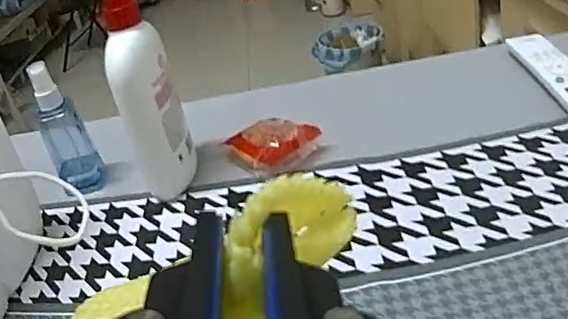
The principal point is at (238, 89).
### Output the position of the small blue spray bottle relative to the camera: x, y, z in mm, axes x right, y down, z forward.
(-157, 25, 419)

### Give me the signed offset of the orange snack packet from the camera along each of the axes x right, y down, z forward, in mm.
(28, 37, 410)

